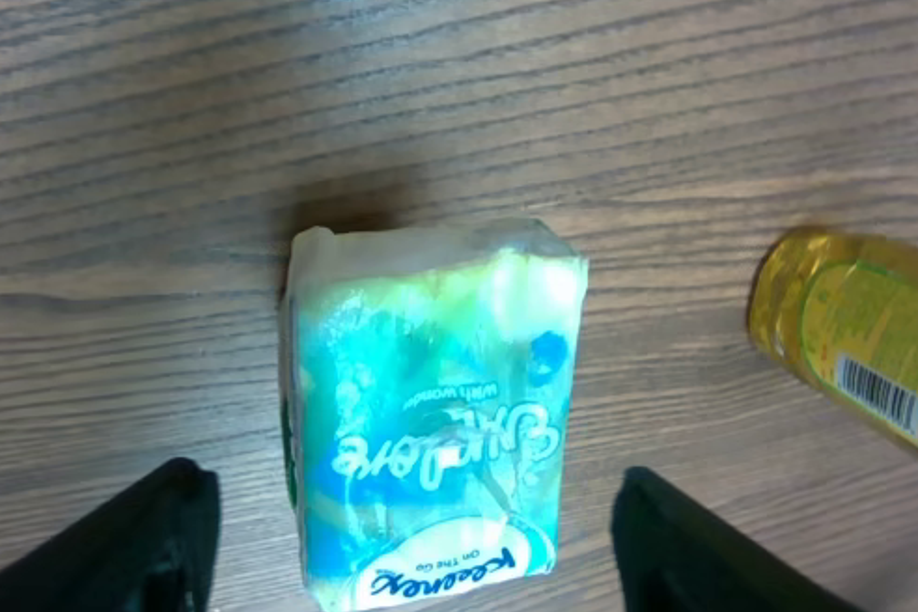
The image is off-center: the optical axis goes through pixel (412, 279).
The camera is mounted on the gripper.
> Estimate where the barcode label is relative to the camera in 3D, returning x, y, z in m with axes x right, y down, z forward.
(0.156, 0.037, 0.205)
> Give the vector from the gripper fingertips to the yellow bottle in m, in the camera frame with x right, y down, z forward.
(0.157, -0.022, 0.106)
